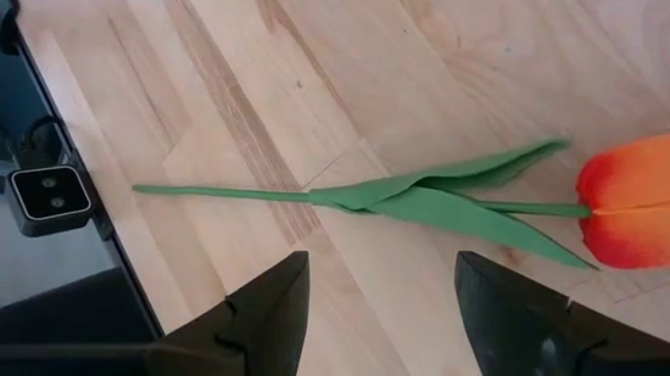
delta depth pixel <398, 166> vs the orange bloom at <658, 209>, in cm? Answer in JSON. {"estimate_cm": 7.1}
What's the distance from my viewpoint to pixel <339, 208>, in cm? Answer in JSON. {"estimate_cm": 19.5}
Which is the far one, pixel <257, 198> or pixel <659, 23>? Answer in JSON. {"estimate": "pixel <257, 198>"}
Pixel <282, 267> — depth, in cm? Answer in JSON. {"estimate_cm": 9.3}
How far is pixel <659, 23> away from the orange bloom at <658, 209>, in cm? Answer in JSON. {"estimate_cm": 6.1}
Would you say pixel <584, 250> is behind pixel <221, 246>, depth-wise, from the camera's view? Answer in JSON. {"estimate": false}
